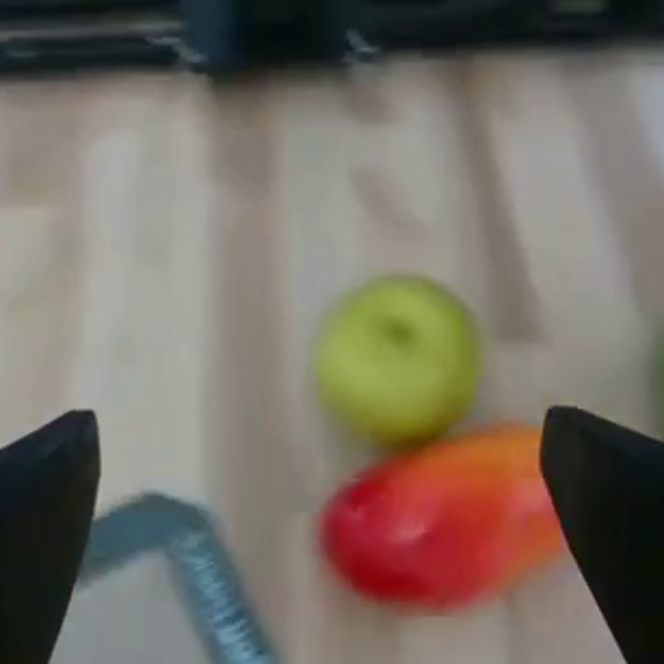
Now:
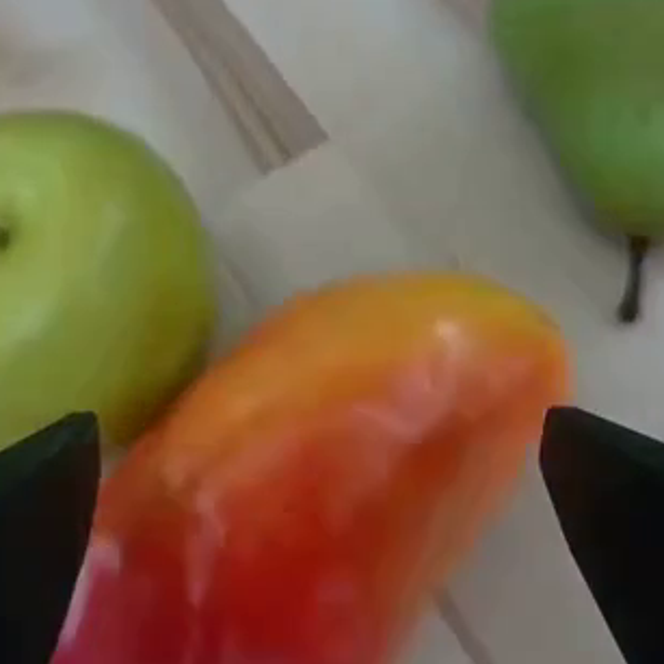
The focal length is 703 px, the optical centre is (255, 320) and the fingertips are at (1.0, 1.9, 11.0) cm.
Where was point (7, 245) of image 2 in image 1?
[407, 342]
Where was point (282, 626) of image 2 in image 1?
[458, 560]
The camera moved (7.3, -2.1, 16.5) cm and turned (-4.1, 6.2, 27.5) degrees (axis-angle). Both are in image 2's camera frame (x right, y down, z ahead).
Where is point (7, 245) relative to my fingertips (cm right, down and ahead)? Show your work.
Same point in image 1: (407, 342)
Lens distortion: small
With the camera's turn undone = (407, 342) rotated by (4.1, -6.2, -27.5) degrees = (313, 240)
Shift in x = 313 − 7 = 306 px
Pixels from centre = 313 − 255 = 58 px
Depth = (focal length × move right − pixels from centre × move ahead) ÷ shift = (703 × 7.3 − 58 × 16.5) ÷ 306 = (5131.9 − 957) ÷ 306 = 4174.9 ÷ 306 = 13.6 cm
Right of the camera = (x − centre x) × depth ÷ focal length = (7 − 255) × 13.6 ÷ 703 = -4.8 cm
Down from the camera = (y − centre y) × depth ÷ focal length = (245 − 320) × 13.6 ÷ 703 = -1.5 cm
From the fingertips = (right, down, depth) − fingertips = (-4.8, -1.5, 13.6) − (1.0, 1.9, 11.0) = (-5.8, -3.4, 2.6) cm
Between the fingers? no
